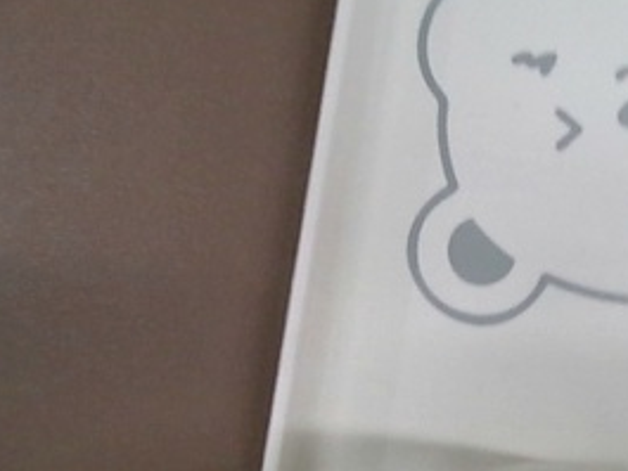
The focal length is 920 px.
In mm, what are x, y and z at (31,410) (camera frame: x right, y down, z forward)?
(-61, 39, 210)

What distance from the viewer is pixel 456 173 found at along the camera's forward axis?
0.665 feet

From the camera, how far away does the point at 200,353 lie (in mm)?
208

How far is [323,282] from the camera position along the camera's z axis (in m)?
0.202

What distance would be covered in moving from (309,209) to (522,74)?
5.7 cm

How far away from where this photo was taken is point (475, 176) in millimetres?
202

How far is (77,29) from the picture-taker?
0.215 meters

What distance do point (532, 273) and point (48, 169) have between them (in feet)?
0.358

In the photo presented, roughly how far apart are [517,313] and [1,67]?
0.126m

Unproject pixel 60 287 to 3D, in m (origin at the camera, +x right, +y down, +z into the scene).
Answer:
(-0.055, 0.012, 0.211)

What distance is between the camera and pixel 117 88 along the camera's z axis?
213 millimetres

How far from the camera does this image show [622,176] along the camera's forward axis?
0.200 meters

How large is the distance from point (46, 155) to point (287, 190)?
0.054 meters

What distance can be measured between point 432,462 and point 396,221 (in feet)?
0.177

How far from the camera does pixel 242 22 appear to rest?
0.697 feet

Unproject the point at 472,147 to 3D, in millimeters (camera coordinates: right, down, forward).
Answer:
(36, -19, 203)

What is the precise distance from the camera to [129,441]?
0.207 m
